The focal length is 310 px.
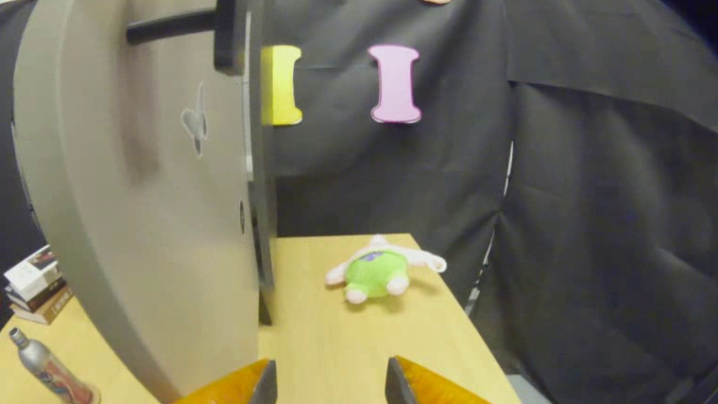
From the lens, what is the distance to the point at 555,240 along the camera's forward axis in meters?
0.805

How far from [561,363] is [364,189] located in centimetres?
95.8

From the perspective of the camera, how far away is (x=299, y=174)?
91.3 cm

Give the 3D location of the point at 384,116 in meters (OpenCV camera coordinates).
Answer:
(0.081, -0.298, 0.899)

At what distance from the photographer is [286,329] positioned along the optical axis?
18.91 inches

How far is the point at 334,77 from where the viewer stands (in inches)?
33.88

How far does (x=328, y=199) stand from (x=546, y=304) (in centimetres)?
82.5

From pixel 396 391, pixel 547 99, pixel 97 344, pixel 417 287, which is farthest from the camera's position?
pixel 547 99

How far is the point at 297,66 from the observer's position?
83.8 cm

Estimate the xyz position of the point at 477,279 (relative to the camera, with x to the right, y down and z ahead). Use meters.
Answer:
(0.481, 0.332, 1.107)

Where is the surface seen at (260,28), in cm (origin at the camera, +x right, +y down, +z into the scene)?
(-12.7, -28.6, 34.8)

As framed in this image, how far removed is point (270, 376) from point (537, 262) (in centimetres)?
98.7

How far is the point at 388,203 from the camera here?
97.3 cm

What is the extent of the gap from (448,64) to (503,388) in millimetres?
984

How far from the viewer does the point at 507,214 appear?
38.69 inches

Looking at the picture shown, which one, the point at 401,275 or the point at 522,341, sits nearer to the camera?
the point at 401,275

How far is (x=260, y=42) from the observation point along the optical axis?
35.3 centimetres

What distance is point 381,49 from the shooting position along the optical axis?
33.22 inches

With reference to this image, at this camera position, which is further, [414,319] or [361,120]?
[361,120]

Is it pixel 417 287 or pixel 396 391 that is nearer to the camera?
pixel 396 391

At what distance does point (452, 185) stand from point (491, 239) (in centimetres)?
29.8

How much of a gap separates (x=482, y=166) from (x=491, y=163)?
41 millimetres

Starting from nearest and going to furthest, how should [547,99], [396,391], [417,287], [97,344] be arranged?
[396,391]
[97,344]
[417,287]
[547,99]
